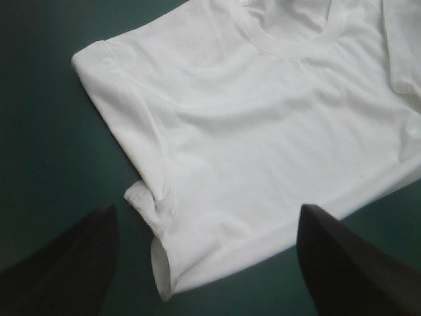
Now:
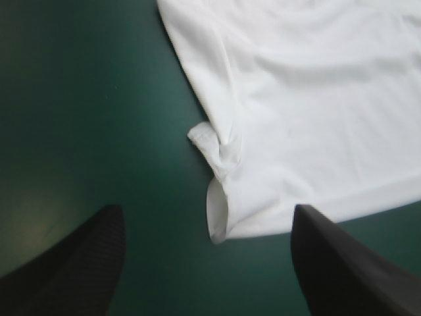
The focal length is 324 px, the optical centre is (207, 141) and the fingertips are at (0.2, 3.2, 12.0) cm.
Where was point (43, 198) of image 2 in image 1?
out of view
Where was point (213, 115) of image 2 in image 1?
[145, 173]
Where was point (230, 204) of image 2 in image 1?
[171, 258]
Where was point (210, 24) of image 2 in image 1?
[131, 88]
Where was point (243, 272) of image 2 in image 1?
out of view
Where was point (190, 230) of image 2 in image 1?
[138, 292]
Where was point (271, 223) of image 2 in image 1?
[215, 268]
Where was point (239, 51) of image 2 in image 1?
[162, 109]
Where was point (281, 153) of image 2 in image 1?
[214, 198]
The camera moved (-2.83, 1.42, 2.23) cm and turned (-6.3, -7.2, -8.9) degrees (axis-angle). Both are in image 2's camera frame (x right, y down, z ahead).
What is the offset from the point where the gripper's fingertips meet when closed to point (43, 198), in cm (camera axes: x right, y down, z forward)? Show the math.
Match in image 1: out of view, so can't triangulate
Estimated depth ≈ 30.6 cm
Right of the camera ≈ -15.3 cm
Down from the camera ≈ 5.3 cm
Offset = (right, down, depth) - fingertips = (-15.3, 5.3, 30.6) - (0.2, 3.2, 12.0) = (-15.5, 2.1, 18.6) cm
Between the fingers? no
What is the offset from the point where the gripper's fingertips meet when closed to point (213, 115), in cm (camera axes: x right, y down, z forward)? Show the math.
Match in image 1: (145, 173)
Lens distortion: small
Without the rotation = (145, 173) rotated by (6.3, 7.2, 8.9) degrees = (185, 130)
Shift in x = 185 - 213 = -28 px
Pixels from centre = 185 - 207 = -22 px
Depth = (focal length × move right - pixels from centre × move ahead) / shift = (324 × (-2.83) - (-22) × 2.23) / (-28) = (-916.92 - (-49.06)) / (-28) = -867.86 / (-28) = 31.0 cm
Right of the camera = (x - centre x) × depth / focal length = (213 - 207) × 31.0 / 324 = 0.6 cm
Down from the camera = (y - centre y) × depth / focal length = (115 - 141) × 31.0 / 324 = -2.5 cm
Offset = (right, down, depth) - fingertips = (0.6, -2.5, 31.0) - (0.2, 3.2, 12.0) = (0.4, -5.7, 19.0) cm
Between the fingers? no
